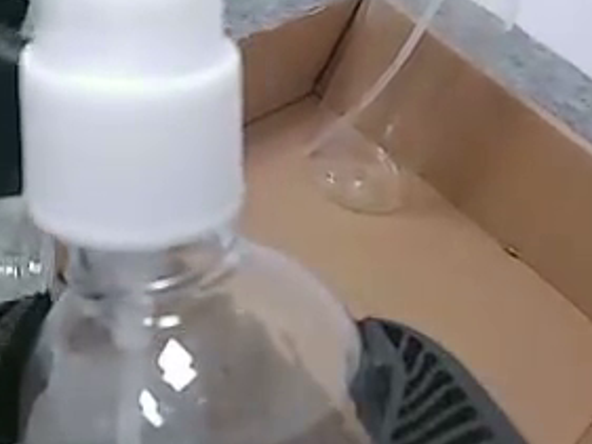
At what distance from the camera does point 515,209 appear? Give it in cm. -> about 35.3 cm
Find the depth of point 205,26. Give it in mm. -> about 92 mm
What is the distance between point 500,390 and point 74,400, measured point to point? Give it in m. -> about 0.225 m
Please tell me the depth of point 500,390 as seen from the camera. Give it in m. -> about 0.312 m
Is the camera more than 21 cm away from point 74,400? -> no
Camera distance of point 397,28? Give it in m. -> about 0.319 m
